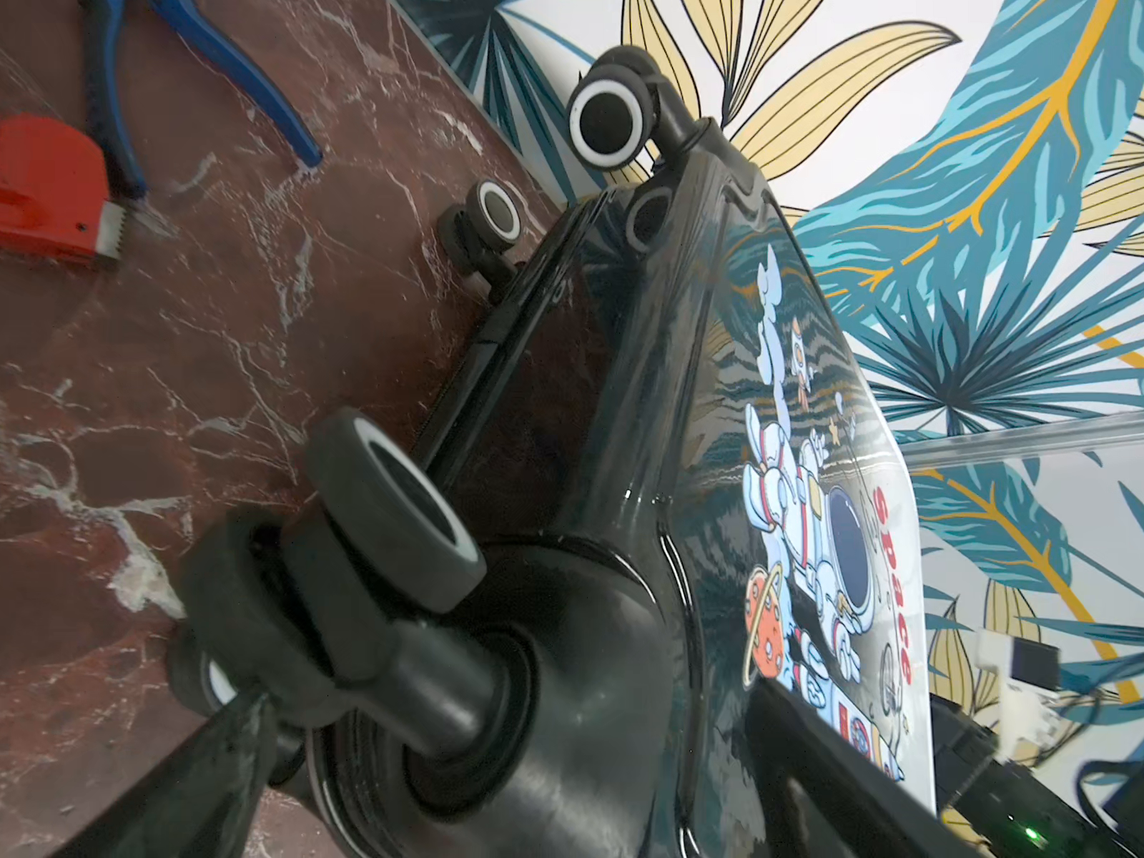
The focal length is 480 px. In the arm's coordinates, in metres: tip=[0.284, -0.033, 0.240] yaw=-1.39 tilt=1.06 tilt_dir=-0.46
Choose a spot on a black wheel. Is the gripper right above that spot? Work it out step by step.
Black wheel: pixel (609, 99)
Going straight down, the gripper lands at: (194, 632)
Gap right in the image ≈ 0.123 m
Gap up in the image ≈ 0.279 m
Image right, in the arm's axes = (cos(yaw), sin(yaw)) = (cos(-1.39), sin(-1.39)) = (0.180, -0.984)
Image up, in the arm's axes = (-sin(yaw), cos(yaw)) = (0.984, 0.180)
Move = gap right × image right + gap up × image up = 0.123 × (0.180, -0.984) + 0.279 × (0.984, 0.180) = (0.297, -0.071) m
New position = tip + move = (0.284, -0.033) + (0.297, -0.071) = (0.581, -0.104) m
Length of the move = √(0.297² + (-0.071)²) = 0.305 m
Lined up (within 0.02 m)? 0.305 ≥ 0.02, so no
